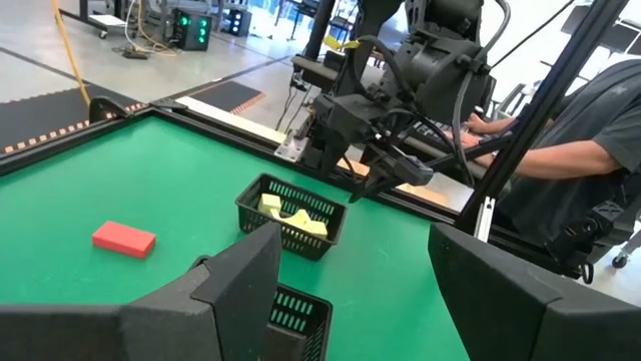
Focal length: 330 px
the camera and the point at (x=363, y=125) less than 60 cm apart?
yes
How far from the person near (x=571, y=171) is the point at (x=17, y=276) in centimeters? Number only.
105.0
What distance is there between the point at (x=139, y=29) and the point at (x=593, y=260) in centimeters? Number only.
524.0
Measure the point at (x=114, y=91) to the point at (x=363, y=125), straight line. In centimeters, please. Number only.
319.3
The point at (x=17, y=276) is less than 70 cm from camera, true?
yes
Estimate depth: the person near (x=571, y=171). In centimeters, please. Number only.
79.6
